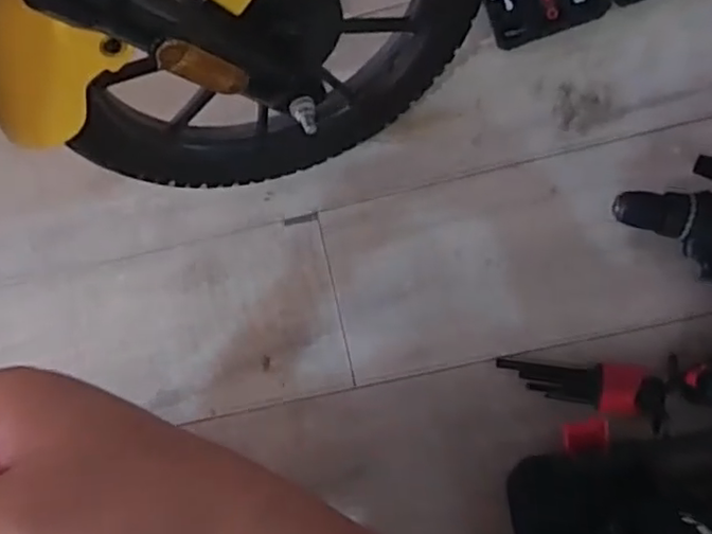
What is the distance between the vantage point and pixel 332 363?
28.82 inches

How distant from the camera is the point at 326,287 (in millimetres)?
736

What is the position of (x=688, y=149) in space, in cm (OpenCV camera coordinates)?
(34.4, -12.0, 69.7)

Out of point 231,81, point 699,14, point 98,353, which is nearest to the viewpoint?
point 231,81

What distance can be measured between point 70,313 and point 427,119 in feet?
1.505

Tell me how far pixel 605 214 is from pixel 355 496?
0.397 m

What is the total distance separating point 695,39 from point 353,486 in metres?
0.581

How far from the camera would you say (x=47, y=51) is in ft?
1.459

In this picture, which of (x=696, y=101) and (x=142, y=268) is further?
(x=142, y=268)

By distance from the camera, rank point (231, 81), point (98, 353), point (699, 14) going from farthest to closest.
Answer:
1. point (98, 353)
2. point (699, 14)
3. point (231, 81)

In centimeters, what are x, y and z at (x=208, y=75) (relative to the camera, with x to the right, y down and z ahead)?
(-9.6, -12.4, 44.1)

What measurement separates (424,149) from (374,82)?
10.9cm

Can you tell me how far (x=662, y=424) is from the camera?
0.680m

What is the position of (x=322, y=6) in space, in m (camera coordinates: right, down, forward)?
(-0.026, -0.204, 0.536)

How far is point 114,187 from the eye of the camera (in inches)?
30.11

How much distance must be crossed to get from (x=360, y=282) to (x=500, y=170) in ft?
0.636

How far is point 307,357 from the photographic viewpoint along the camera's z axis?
0.733m

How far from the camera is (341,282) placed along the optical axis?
737mm

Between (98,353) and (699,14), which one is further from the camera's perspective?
(98,353)

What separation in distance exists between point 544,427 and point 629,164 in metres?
0.291

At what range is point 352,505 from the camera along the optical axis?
2.304 ft

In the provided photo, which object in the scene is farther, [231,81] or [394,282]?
[394,282]

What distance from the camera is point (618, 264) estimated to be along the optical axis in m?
0.697
